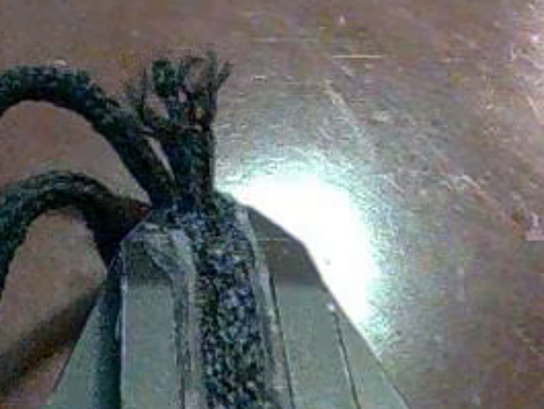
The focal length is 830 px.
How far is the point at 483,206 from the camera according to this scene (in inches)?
5.47

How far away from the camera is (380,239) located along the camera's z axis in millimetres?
131

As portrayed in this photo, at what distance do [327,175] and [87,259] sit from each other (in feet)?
0.142

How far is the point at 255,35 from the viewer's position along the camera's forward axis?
15.6 centimetres

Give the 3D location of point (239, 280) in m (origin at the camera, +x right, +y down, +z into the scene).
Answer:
(-0.004, 0.008, 0.086)

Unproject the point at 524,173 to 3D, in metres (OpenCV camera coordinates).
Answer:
(0.041, -0.006, 0.145)

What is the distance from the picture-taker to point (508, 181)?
0.143m

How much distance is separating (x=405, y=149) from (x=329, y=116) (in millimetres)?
14

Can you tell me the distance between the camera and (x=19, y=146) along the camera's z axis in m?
0.130

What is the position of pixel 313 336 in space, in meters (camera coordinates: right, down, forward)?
(0.004, 0.012, 0.082)

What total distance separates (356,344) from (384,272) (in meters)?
0.044

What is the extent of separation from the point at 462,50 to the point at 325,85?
31 millimetres

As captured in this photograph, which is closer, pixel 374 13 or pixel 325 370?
pixel 325 370

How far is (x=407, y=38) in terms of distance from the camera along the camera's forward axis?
0.164 metres

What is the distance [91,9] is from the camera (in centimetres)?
15.3

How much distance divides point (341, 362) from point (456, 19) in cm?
10.7

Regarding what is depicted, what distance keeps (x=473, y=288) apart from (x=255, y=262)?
5.0 centimetres

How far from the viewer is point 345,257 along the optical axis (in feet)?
0.419

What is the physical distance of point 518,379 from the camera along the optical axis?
0.396 ft
